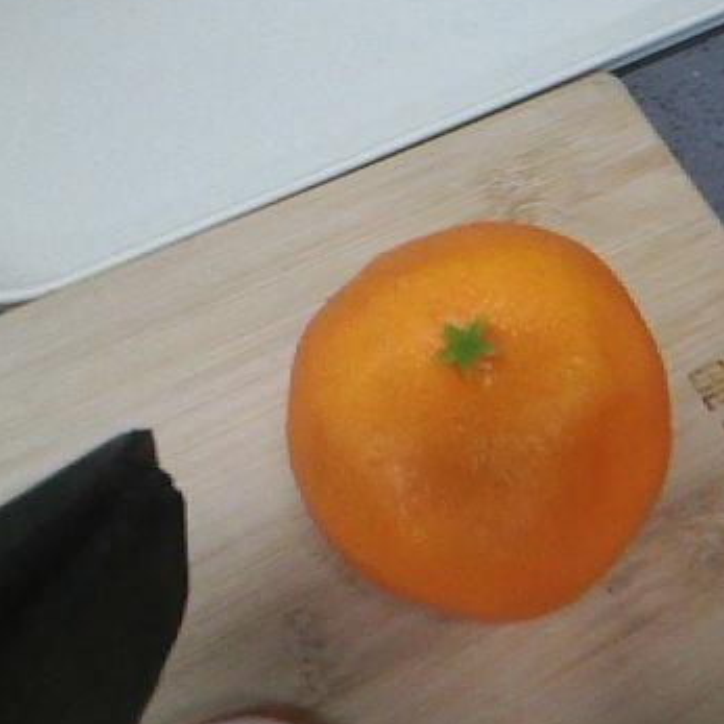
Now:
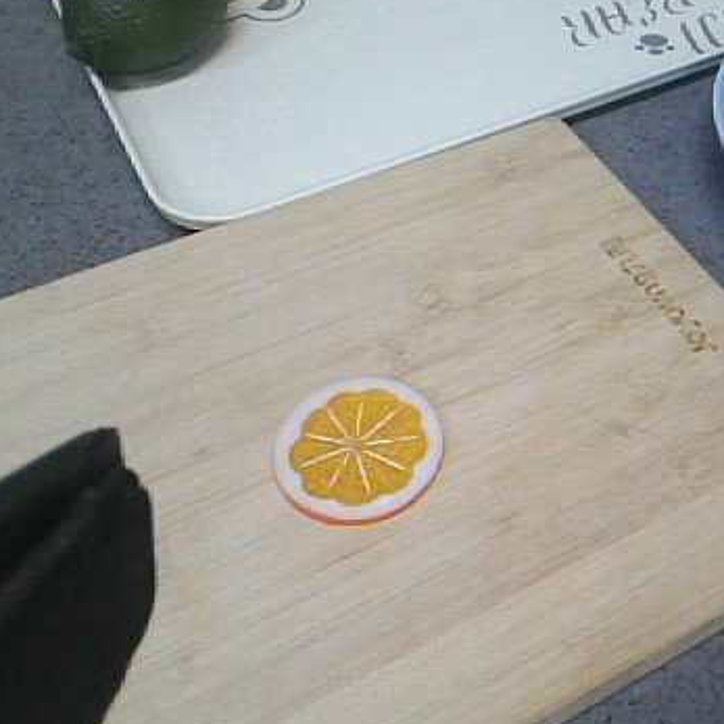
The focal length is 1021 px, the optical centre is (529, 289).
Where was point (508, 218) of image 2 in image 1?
hidden
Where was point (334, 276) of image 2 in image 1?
[201, 447]
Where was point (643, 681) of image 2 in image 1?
out of view
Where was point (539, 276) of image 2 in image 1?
hidden
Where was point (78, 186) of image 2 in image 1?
out of view
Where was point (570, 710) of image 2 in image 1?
out of view
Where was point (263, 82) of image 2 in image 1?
out of view
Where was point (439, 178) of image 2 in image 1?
[399, 213]
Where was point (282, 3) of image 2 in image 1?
out of view
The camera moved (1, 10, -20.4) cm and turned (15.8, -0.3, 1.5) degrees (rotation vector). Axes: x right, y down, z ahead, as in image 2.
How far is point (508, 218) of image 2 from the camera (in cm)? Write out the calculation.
In image 1: hidden, so can't triangulate
Depth by eye ≈ 43.2 cm
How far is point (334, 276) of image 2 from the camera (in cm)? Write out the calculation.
In image 1: (201, 447)
Lens distortion: small
With the camera's turn undone = (201, 447) rotated by (-15.8, 0.3, -1.5) degrees = (187, 765)
Shift in y = 765 − 276 = 489 px
Pixels from centre = 765 − 289 = 476 px
Depth = (focal length × move down − pixels from centre × move ahead) / shift = (1021 × 10 − 476 × (-20.4)) / 489 = (10210 − (-9710.4)) / 489 = 19920.4 / 489 = 40.7 cm
